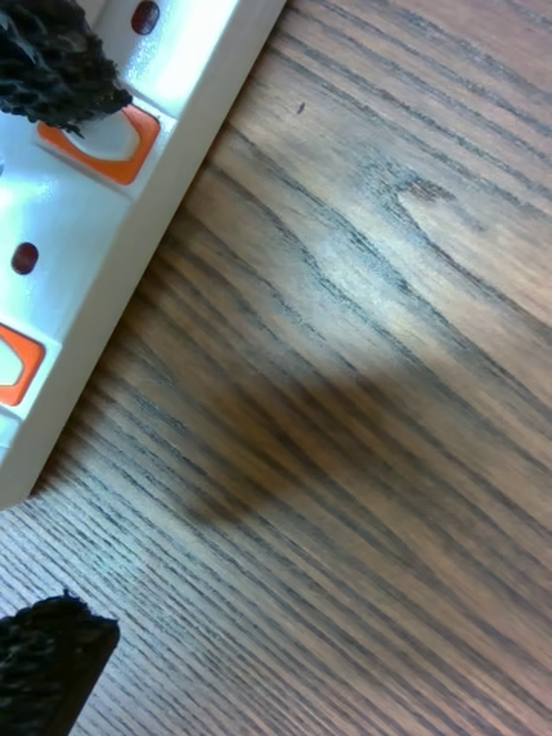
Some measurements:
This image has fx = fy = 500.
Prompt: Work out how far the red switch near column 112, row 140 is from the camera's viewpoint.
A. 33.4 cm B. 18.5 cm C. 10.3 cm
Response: C. 10.3 cm

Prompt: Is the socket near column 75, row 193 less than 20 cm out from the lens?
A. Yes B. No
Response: A. Yes

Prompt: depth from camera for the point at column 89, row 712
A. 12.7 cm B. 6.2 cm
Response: A. 12.7 cm

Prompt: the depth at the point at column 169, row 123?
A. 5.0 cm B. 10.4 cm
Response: B. 10.4 cm

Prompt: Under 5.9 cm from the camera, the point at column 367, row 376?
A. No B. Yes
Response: A. No

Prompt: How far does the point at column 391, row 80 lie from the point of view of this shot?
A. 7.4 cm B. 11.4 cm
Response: B. 11.4 cm

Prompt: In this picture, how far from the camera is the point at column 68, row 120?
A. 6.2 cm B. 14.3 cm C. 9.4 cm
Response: C. 9.4 cm

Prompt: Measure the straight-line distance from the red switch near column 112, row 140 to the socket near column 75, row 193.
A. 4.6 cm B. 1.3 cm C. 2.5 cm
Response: B. 1.3 cm

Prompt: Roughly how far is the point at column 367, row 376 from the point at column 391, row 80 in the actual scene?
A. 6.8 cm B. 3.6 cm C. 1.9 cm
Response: A. 6.8 cm

